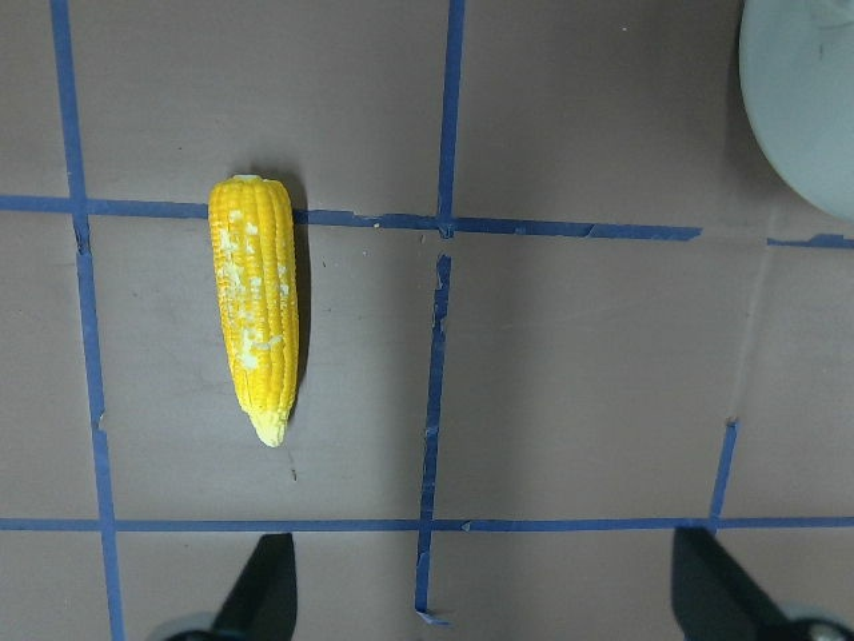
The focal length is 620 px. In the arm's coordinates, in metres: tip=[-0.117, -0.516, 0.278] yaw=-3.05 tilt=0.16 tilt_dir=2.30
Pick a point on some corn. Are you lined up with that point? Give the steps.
Corn: at (250, 219)
Spot straight below the gripper: (410, 306)
Offset right in the picture ~ -0.096 m
Offset up in the picture ~ 0.067 m
Picture right, in the arm's axes = (cos(yaw), sin(yaw)) = (cos(-3.05), sin(-3.05)) = (-0.996, -0.091)
Picture up, in the arm's axes = (-sin(yaw), cos(yaw)) = (0.091, -0.996)
Move = offset right * picture right + offset up * picture up = -0.096 * (-0.996, -0.091) + 0.067 * (0.091, -0.996) = (0.102, -0.058) m
Goal = tip + move = (-0.117, -0.516) + (0.102, -0.058) = (-0.015, -0.574) m
Length of the move = sqrt(0.102**2 + (-0.058)**2) = 0.117 m
Lined up (within 0.02 m)? 0.117 >= 0.02, so no
